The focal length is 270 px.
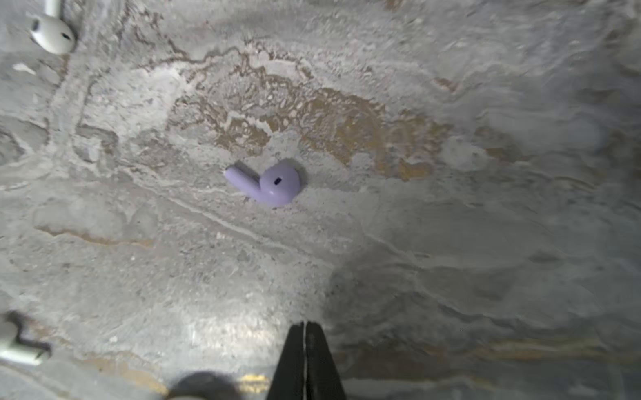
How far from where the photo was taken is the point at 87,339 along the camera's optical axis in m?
0.128

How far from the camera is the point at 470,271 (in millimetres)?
110

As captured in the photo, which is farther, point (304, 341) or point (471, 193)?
point (471, 193)

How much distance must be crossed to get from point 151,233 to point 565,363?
17.3cm

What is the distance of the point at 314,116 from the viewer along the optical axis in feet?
0.380

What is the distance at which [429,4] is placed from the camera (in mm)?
110

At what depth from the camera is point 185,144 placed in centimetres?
12.2

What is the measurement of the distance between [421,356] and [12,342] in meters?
0.191

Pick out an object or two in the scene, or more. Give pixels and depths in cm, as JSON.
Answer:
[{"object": "small lavender stemmed plastic earbud", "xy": [267, 183], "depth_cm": 11.2}]

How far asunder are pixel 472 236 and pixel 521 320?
3.3 centimetres

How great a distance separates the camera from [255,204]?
119 mm

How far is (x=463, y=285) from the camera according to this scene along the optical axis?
110 millimetres

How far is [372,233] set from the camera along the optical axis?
0.373 ft

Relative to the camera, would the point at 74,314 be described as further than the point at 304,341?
Yes

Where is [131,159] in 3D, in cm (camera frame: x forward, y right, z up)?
(12.5, -9.1, 1.8)

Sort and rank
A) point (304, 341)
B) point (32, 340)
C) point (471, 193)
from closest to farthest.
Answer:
point (304, 341) < point (471, 193) < point (32, 340)

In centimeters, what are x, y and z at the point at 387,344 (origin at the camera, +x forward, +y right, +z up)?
(11.3, 2.6, -5.3)

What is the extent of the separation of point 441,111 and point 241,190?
89 mm
